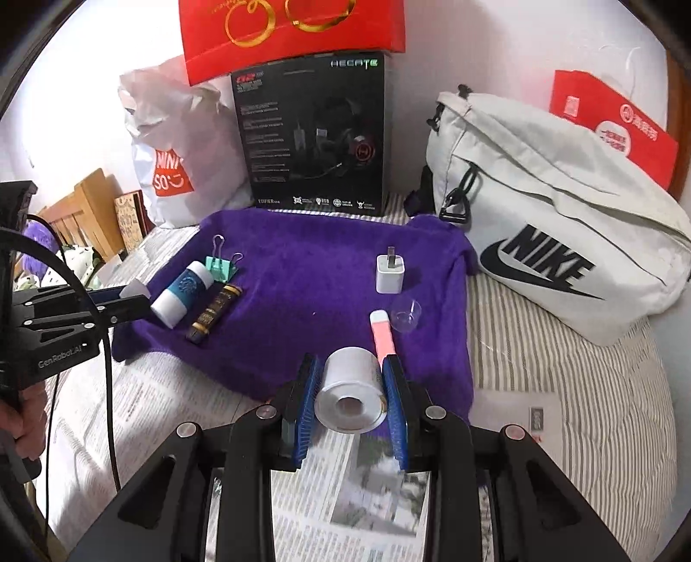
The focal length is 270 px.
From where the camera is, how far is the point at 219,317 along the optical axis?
24.6 centimetres

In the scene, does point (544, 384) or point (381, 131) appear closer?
point (544, 384)

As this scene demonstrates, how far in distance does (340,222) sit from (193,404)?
250mm

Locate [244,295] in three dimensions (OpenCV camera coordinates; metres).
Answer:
(-0.116, 0.001, 0.272)

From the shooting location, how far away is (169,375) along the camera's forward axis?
0.688ft

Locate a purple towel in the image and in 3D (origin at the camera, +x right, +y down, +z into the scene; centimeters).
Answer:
(311, 277), at (-4.3, -1.8, 28.6)

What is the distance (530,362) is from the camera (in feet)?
0.676

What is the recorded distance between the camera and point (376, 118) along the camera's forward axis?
27.0cm

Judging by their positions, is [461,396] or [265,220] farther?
[265,220]

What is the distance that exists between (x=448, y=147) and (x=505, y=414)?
0.257m

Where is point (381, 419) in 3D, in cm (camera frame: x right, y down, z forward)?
(1.3, 5.1, 10.0)

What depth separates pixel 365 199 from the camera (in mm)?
360

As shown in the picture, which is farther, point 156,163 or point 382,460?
point 156,163

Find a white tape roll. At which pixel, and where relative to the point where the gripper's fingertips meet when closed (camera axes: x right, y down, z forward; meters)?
(351, 396), offset (-0.001, 0.003, -0.031)

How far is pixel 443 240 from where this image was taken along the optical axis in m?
0.273

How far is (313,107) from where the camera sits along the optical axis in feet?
0.893

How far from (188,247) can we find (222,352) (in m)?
0.164

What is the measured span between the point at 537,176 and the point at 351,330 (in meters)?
0.242

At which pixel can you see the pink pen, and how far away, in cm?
[383, 340], 21.5 cm

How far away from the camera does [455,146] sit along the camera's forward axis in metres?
0.226
